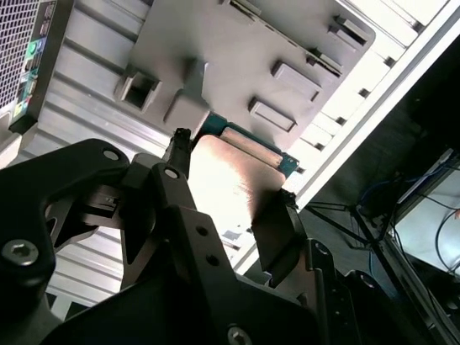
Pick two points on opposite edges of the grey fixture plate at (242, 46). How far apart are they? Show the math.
True size ~ 23.2 cm
Edge pixels: (134, 47), (342, 80)
Size in the image = sqrt((342 - 134)**2 + (80 - 47)**2) = 211 px
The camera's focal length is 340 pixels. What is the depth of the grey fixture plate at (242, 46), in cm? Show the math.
Distance from the camera = focal length * true size / size in the image = 340 * 23.2 / 211 = 37.4 cm
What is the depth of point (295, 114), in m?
0.393
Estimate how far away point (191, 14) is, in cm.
33.7
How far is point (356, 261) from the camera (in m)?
1.699
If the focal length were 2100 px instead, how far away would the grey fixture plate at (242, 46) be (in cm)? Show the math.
Distance from the camera = focal length * true size / size in the image = 2100 * 23.2 / 211 = 230.9 cm
